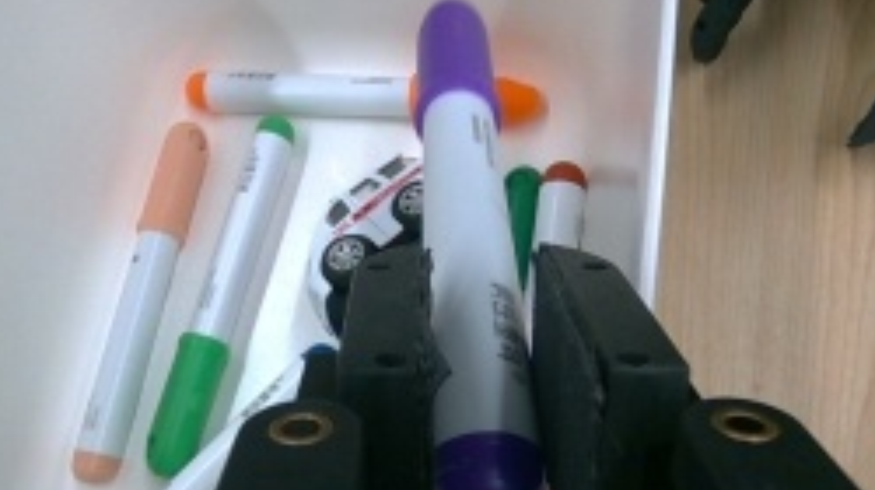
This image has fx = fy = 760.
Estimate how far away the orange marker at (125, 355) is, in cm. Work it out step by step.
Real span ≈ 13.1 cm
Edges: (89, 482), (192, 125)
Span in pixels = √((192 - 89)² + (482 - 125)²) = 372 px
Distance from the camera = focal length · real span / span in pixels = 760 · 13.1 / 372 = 26.8 cm
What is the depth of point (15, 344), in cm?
23.9
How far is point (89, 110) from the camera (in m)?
0.256
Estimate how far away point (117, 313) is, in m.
0.262
